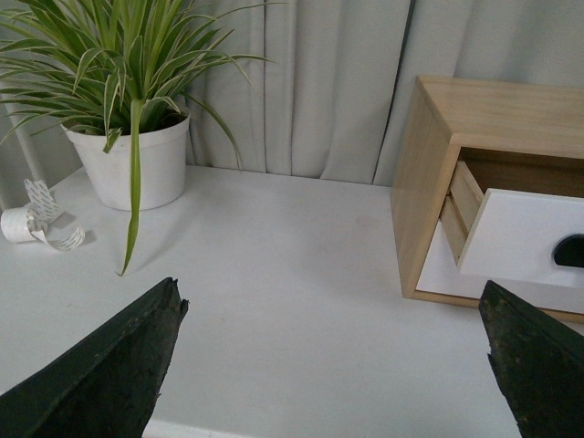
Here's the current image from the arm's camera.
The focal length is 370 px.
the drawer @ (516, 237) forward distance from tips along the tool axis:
15.6 centimeters.
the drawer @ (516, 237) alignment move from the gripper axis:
16.2 centimeters right, 7.8 centimeters down.
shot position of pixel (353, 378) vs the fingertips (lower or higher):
Lower.
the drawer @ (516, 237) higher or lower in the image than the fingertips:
Higher.
